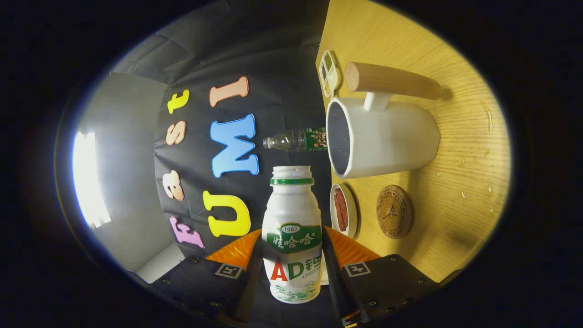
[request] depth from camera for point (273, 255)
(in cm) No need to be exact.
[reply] roughly 10 centimetres
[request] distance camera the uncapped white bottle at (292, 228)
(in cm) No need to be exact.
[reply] roughly 10 centimetres
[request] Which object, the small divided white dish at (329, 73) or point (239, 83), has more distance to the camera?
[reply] point (239, 83)
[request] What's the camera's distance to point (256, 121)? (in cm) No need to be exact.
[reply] roughly 72 centimetres
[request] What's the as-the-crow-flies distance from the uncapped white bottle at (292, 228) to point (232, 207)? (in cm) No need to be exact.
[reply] roughly 76 centimetres
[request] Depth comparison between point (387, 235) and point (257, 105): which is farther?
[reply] point (257, 105)
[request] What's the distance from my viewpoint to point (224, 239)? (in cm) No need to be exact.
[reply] roughly 76 centimetres
